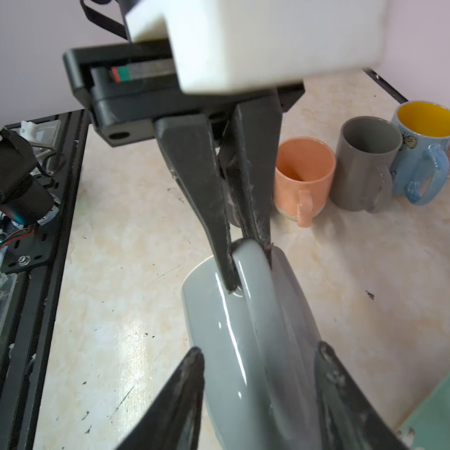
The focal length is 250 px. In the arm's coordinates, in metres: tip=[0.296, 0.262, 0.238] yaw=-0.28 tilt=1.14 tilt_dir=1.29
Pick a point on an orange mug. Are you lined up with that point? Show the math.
Orange mug: pixel (306, 156)
Where the gripper would land if it went straight down: (254, 366)
Offset right in the picture ≈ 0.079 m
Offset up in the picture ≈ 0.288 m
Picture right, in the arm's axes = (cos(yaw), sin(yaw)) = (cos(-0.28), sin(-0.28)) = (0.961, -0.276)
Picture up, in the arm's axes = (-sin(yaw), cos(yaw)) = (0.276, 0.961)
Move = offset right * picture right + offset up * picture up = 0.079 * (0.961, -0.276) + 0.288 * (0.276, 0.961) = (0.155, 0.255) m
Target = tip + move = (0.296, 0.262) + (0.155, 0.255) = (0.451, 0.517) m
Length of the move = sqrt(0.155^2 + 0.255^2) = 0.298 m
Lined up (within 0.02 m)? 0.298 >= 0.02, so no
